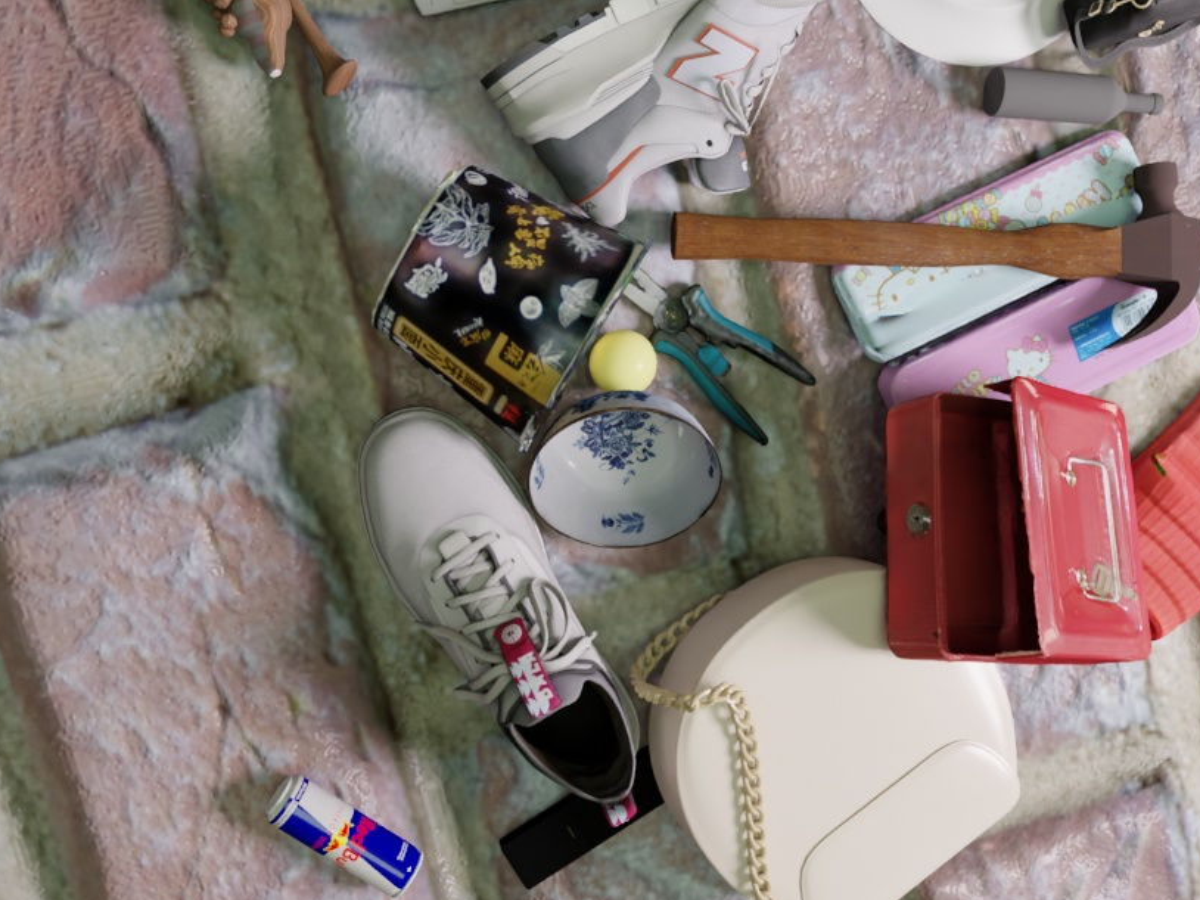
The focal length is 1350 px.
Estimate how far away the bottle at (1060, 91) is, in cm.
83.6
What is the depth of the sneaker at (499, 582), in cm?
76.3
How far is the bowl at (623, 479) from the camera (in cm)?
79.3
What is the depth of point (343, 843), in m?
0.794
